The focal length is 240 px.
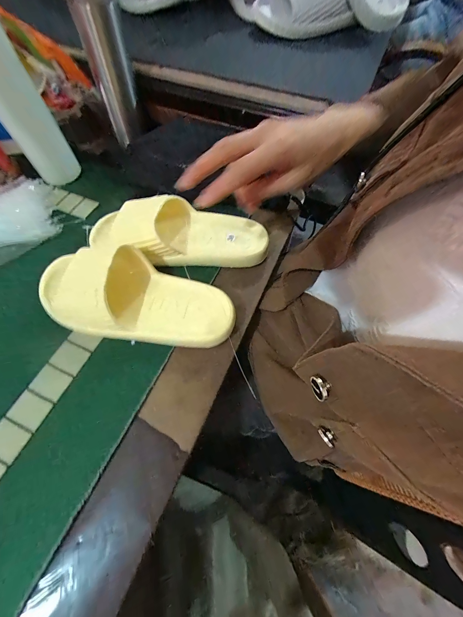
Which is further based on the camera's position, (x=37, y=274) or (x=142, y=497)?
(x=37, y=274)

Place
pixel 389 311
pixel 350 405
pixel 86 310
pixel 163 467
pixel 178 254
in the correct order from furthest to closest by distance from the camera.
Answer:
pixel 178 254 → pixel 86 310 → pixel 163 467 → pixel 389 311 → pixel 350 405

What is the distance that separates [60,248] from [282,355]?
36.2cm

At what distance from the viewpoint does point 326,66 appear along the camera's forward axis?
0.433 meters

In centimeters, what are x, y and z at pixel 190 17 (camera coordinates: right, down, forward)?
(-8.4, -59.1, 48.7)

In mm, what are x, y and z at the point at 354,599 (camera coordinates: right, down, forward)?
(359, 848, 698)

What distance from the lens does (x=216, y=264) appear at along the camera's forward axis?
337 mm

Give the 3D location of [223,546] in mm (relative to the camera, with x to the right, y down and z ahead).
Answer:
(-17, 483, 487)

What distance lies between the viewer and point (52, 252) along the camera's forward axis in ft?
1.192

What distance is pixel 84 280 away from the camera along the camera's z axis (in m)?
0.290

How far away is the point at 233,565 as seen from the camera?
0.458 meters

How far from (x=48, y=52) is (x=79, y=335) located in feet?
1.241

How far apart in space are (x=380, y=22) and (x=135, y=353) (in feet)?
2.273

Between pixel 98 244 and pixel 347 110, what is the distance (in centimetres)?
33.4

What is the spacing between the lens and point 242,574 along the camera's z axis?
0.453 m

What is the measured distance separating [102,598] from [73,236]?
1.339 feet

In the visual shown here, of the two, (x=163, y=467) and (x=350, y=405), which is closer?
(x=350, y=405)

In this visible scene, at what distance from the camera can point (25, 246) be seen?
1.119 feet

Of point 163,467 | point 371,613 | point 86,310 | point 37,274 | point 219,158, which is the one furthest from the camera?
point 371,613

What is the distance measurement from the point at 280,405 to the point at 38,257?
399 mm

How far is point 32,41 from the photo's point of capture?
30.7 cm

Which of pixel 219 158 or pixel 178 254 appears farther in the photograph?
pixel 178 254

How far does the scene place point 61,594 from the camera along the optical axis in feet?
0.631
